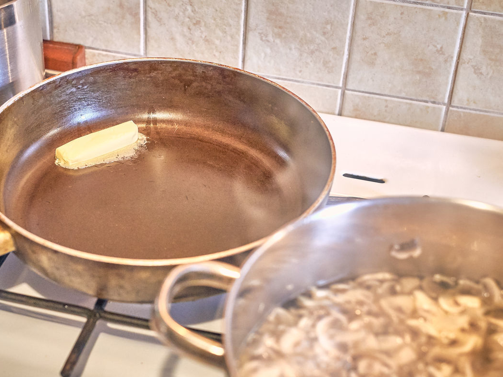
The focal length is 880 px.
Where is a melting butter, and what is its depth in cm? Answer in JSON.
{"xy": [100, 146], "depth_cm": 78.1}
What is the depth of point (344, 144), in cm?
85.2
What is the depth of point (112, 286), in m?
0.620
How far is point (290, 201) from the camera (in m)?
0.750
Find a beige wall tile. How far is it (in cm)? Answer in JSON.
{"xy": [393, 111], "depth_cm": 86.7}
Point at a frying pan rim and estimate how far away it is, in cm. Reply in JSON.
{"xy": [119, 259], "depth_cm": 60.6}
